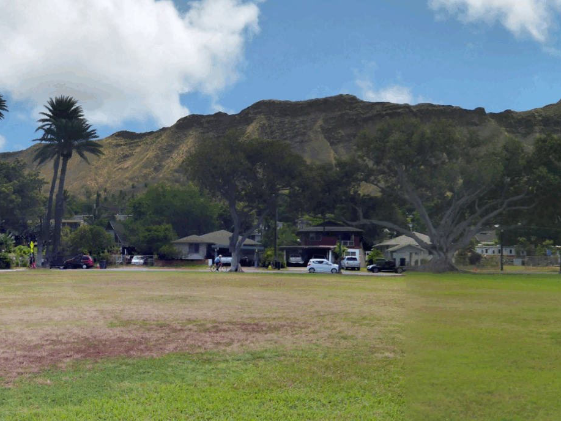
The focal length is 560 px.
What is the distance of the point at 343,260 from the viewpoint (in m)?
74.8

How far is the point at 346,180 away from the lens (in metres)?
64.5

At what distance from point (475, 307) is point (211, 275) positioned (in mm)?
35071

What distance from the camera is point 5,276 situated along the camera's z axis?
4570 cm

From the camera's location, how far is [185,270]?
62.6 m

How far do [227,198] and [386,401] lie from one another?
60288mm

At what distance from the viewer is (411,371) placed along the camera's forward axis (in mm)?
8652

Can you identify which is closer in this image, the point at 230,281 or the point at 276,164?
the point at 230,281

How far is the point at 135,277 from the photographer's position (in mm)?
43615

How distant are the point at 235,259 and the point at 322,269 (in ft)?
32.7

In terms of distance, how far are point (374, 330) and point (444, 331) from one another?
5.76 feet

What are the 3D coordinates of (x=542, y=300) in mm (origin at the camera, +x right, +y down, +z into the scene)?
(10608, 3623, 22741)

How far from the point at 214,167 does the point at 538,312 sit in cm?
4933

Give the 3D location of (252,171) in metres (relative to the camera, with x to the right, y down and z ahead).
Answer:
(-3.22, -4.54, 65.47)

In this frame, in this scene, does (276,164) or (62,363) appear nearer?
(62,363)

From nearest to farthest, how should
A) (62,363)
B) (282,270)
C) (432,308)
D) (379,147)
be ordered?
(62,363) → (432,308) → (379,147) → (282,270)

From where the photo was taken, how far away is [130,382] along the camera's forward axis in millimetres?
8479

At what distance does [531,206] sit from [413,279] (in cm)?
2220

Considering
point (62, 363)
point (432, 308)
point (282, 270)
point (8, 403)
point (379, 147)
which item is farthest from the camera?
point (282, 270)

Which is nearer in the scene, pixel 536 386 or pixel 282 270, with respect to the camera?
pixel 536 386

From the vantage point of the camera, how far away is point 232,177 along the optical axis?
65.0 metres

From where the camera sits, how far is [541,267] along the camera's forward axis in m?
70.6

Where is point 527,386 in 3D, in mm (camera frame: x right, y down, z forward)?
(3300, 2349, 7512)
